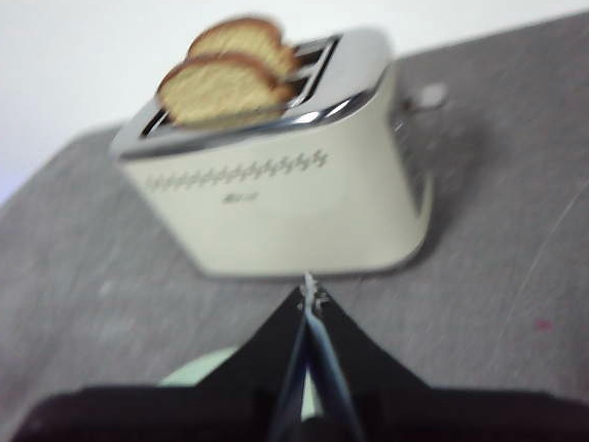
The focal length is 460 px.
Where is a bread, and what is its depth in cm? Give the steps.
Pixel: (254, 37)
Opposite edges: (201, 33), (293, 52)
Apparent span = √((293 - 201)² + (52 - 33)²) = 94 px
True span ≈ 8.5 cm
Depth = focal length × true span / apparent span = 460 × 8.5 / 94 = 41.6 cm
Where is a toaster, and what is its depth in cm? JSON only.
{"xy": [308, 188], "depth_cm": 35.3}
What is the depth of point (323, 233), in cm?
38.5
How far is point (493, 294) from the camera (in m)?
0.367
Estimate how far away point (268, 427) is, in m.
0.070
